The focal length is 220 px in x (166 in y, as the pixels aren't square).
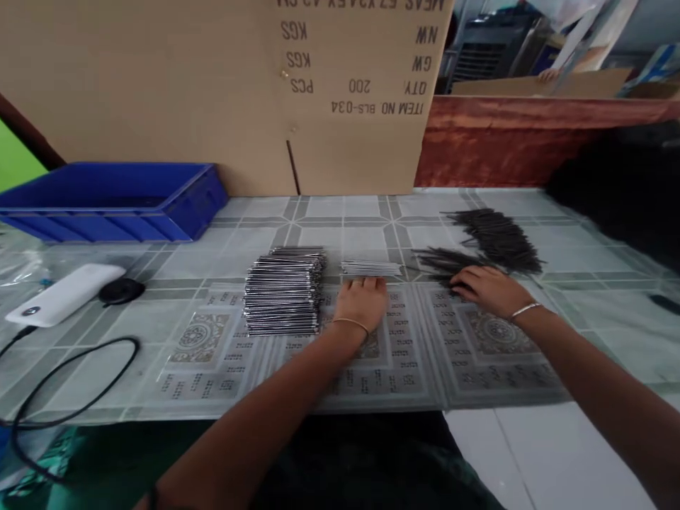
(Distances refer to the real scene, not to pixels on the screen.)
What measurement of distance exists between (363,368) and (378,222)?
0.434 metres

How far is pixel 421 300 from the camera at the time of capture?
40.5 centimetres

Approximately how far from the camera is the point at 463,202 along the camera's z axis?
66.6 centimetres

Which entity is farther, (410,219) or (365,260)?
(410,219)

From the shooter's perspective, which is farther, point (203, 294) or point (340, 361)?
point (203, 294)

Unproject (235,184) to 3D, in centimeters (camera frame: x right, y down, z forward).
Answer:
(-30.1, -27.4, 70.0)

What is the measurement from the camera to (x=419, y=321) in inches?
14.70

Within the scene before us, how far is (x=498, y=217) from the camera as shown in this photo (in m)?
0.551

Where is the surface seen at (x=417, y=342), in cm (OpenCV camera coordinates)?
(12.5, 18.7, 34.7)

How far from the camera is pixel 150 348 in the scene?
0.371m

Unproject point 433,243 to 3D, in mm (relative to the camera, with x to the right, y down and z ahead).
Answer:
(227, -37, 520)

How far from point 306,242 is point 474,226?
0.420 metres

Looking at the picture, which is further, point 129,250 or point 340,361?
point 129,250

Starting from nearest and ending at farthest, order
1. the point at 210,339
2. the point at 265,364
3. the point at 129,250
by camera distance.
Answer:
the point at 265,364, the point at 210,339, the point at 129,250

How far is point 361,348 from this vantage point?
345 millimetres

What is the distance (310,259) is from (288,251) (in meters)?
0.091

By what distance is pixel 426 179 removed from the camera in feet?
2.257

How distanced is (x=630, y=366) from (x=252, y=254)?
2.355ft

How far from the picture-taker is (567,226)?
562mm

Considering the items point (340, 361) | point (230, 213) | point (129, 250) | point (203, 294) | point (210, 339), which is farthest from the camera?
point (230, 213)

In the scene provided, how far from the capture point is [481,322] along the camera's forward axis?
368 millimetres

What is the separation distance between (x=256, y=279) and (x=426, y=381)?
336 mm

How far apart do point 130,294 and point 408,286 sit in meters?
0.517
